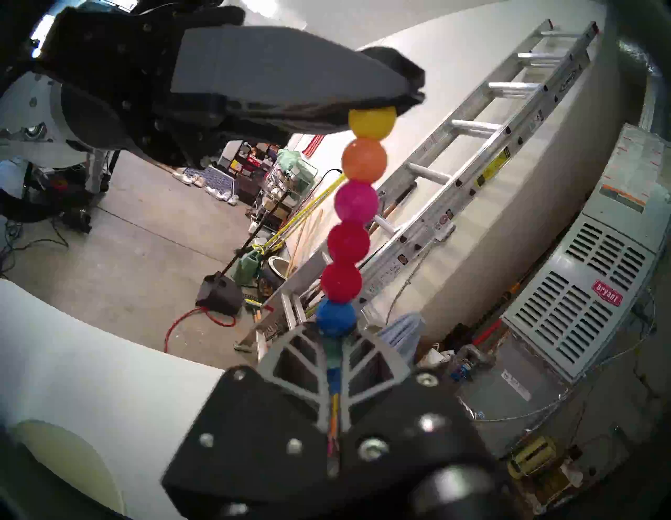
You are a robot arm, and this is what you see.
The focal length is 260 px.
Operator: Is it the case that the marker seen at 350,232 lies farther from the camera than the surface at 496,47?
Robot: No
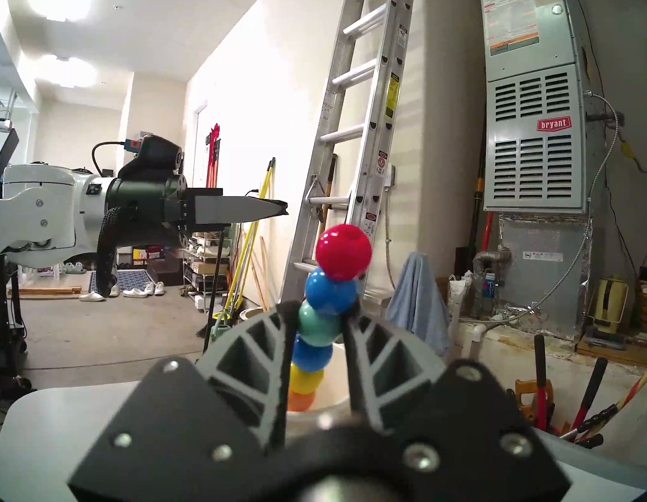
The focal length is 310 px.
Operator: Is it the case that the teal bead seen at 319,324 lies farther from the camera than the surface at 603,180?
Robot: No
